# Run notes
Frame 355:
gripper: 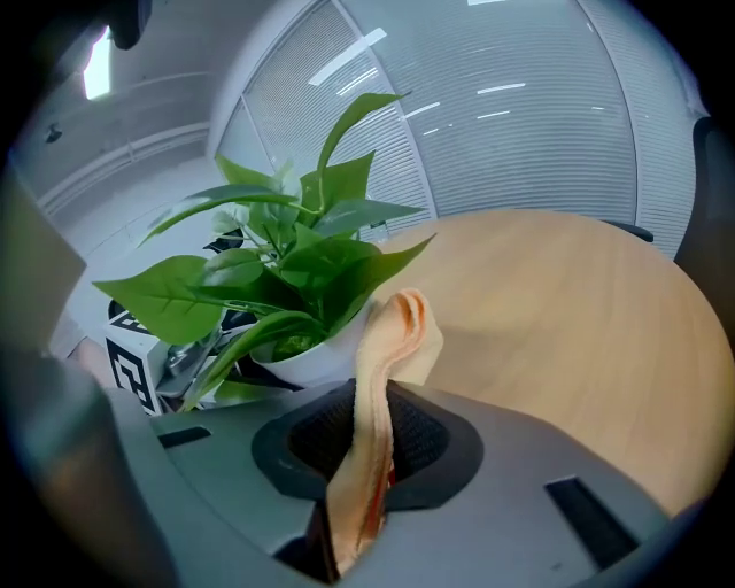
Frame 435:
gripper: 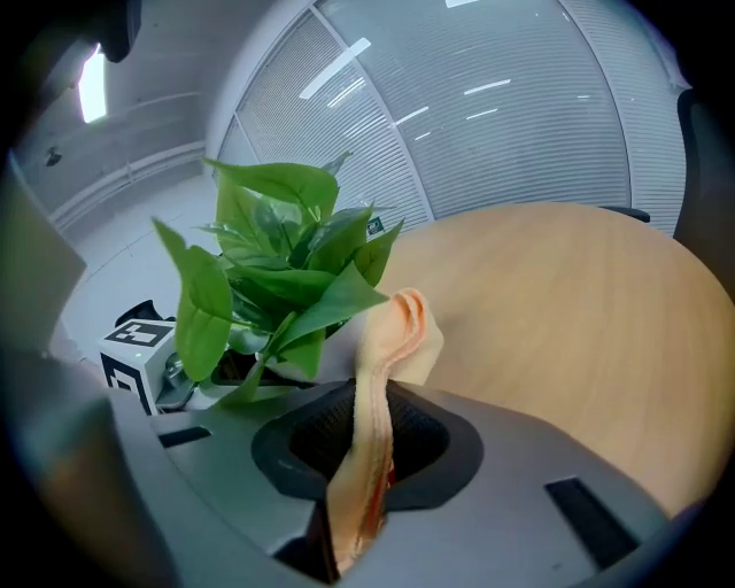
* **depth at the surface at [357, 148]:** 801 mm
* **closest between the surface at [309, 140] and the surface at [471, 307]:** the surface at [471, 307]
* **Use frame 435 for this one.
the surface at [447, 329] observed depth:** 195 mm
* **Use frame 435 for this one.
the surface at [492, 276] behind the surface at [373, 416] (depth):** 147 mm
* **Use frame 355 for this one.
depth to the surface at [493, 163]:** 563 mm
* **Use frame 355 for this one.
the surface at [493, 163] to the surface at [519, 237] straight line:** 545 mm
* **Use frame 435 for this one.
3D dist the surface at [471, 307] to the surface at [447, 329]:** 47 mm
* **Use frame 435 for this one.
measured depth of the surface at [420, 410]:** 70 mm
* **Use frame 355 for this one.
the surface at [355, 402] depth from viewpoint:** 96 mm
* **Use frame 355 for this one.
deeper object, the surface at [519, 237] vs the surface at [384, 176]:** the surface at [384, 176]
